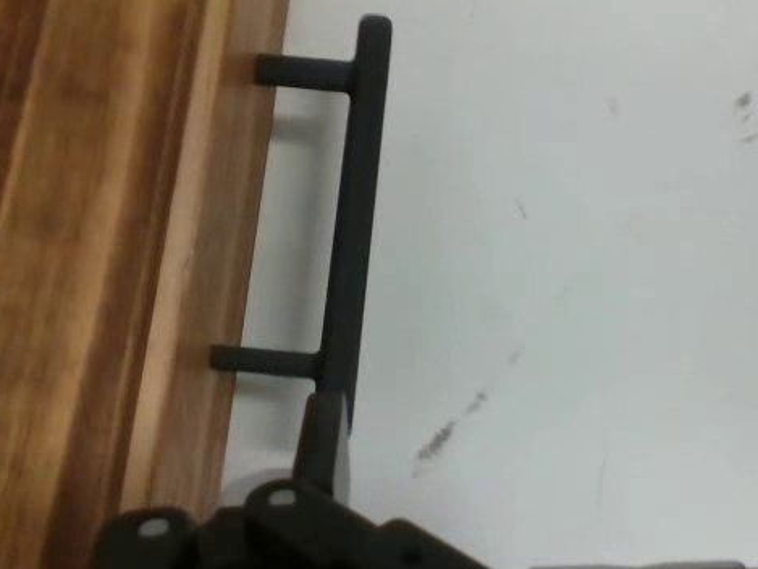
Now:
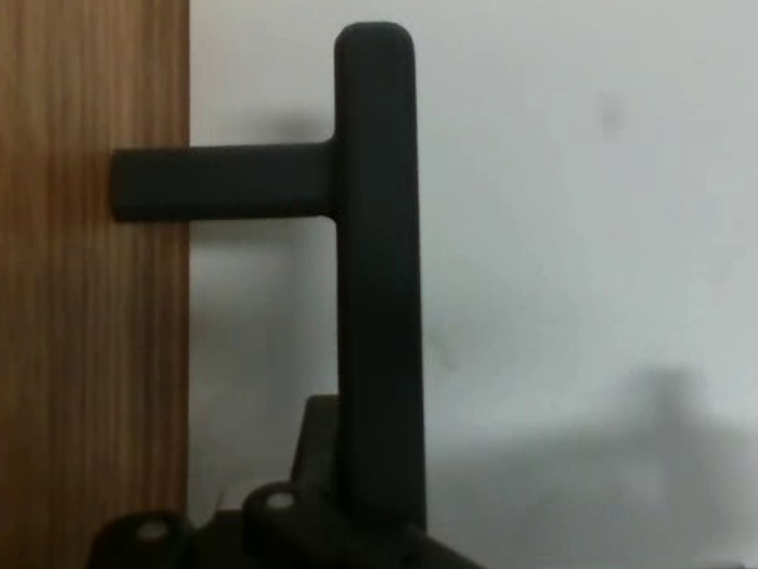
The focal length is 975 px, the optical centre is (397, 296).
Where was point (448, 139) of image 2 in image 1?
[532, 109]
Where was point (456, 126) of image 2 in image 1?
[536, 104]
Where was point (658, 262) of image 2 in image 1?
[632, 177]
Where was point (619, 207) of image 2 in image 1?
[615, 149]
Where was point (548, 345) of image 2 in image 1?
[574, 210]
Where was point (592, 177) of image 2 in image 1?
[602, 134]
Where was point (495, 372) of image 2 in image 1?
[546, 220]
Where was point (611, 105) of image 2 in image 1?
[615, 102]
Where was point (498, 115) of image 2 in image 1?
[558, 101]
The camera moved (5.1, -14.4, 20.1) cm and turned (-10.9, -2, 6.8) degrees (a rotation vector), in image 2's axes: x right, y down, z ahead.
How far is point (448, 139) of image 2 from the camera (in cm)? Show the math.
Match in image 1: (532, 109)
Lens distortion: small
With the camera's turn undone = (532, 109) rotated by (10.9, 2, -6.8) degrees = (540, -112)
Disparity in y = -112 − 139 = -251 px
Pixels from centre = -112 − 296 = -408 px
Depth = (focal length × move down − pixels from centre × move ahead) / disparity = (975 × (-14.4) − (-408) × 20.1) / (-251) = (-14040 − (-8200.8)) / (-251) = -5839.2 / (-251) = 23.3 cm
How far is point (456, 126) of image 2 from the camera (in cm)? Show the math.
Match in image 1: (536, 104)
Lens distortion: small
With the camera's turn undone = (536, 104) rotated by (10.9, 2, -6.8) degrees = (544, -119)
Disparity in y = -119 − 126 = -245 px
Pixels from centre = -119 − 296 = -415 px
Depth = (focal length × move down − pixels from centre × move ahead) / disparity = (975 × (-14.4) − (-415) × 20.1) / (-245) = (-14040 − (-8341.5)) / (-245) = -5698.5 / (-245) = 23.3 cm
